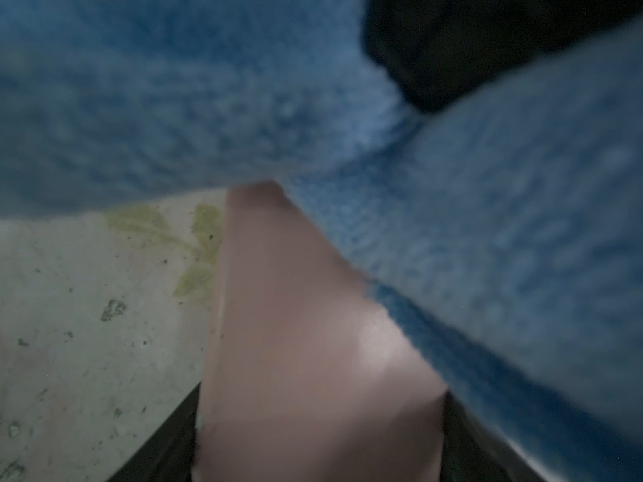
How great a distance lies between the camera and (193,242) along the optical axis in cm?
10.6

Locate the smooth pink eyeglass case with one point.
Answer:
[308, 354]

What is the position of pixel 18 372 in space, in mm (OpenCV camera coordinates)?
(-113, 46, 101)

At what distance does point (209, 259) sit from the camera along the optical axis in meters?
0.11

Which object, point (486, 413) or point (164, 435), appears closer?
point (486, 413)

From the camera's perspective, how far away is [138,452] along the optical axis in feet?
0.23

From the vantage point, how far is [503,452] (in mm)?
68

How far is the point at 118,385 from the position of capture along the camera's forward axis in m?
0.10

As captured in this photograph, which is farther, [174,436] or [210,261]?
[210,261]

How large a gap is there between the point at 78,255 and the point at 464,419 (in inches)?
5.64

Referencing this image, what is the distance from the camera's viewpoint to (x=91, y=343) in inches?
4.05

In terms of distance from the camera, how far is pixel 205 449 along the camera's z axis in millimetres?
71

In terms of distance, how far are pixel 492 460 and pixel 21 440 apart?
15.7cm

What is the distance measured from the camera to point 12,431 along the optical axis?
101 millimetres

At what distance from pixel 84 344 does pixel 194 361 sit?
4.1cm

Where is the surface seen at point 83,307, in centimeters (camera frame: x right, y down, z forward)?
(-9.0, 2.4, 10.3)

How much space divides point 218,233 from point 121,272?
3.9cm

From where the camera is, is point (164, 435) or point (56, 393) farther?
point (56, 393)
